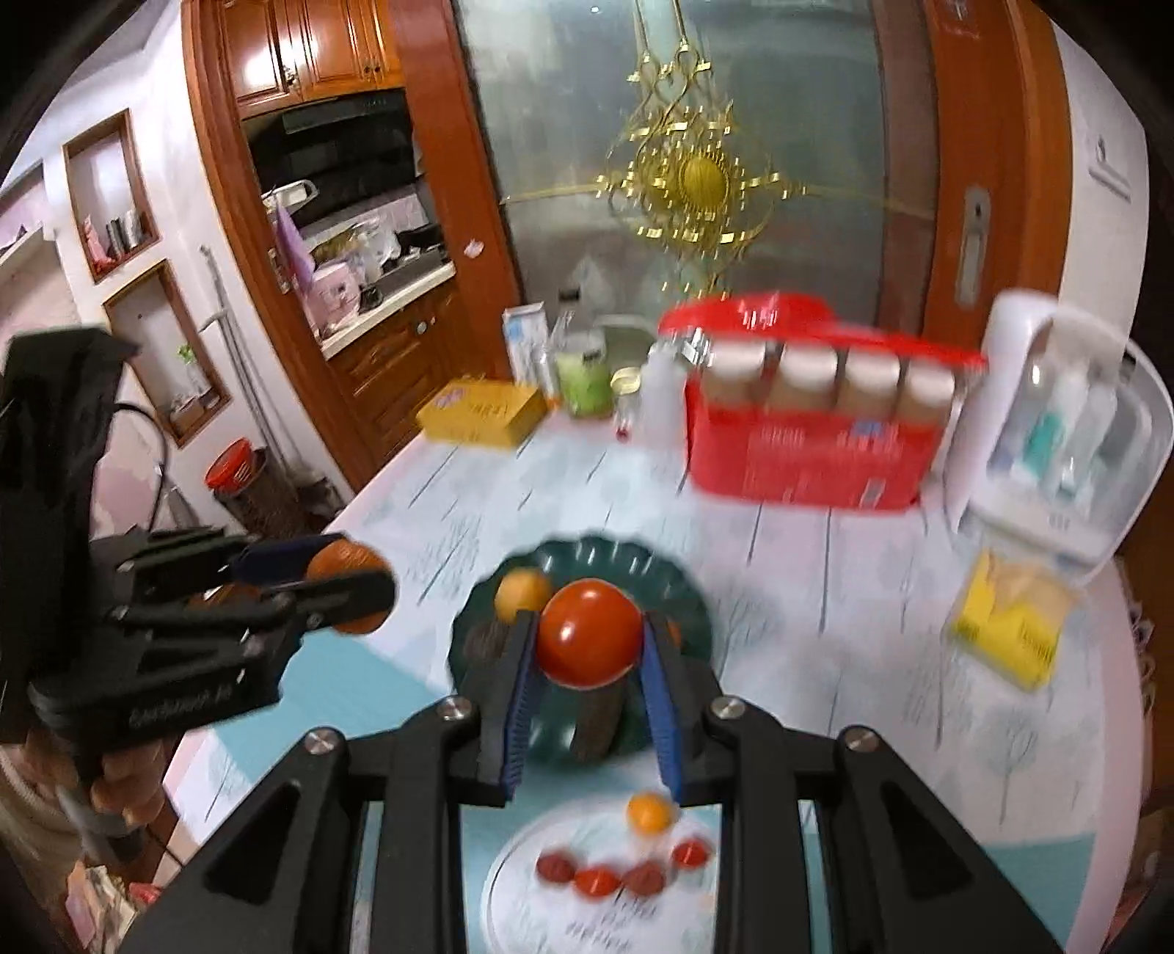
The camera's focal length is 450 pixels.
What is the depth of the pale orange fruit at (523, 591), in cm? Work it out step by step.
Real size: about 5.6 cm
Edges: (494, 606), (547, 580)
Size in the image = sqrt((547 - 494)^2 + (606 - 580)^2) = 59 px
Distance = focal length * real size / size in the image = 450 * 5.6 / 59 = 42.7 cm
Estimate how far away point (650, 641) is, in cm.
10.5
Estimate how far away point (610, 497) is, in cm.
53.2
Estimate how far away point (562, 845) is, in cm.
27.4
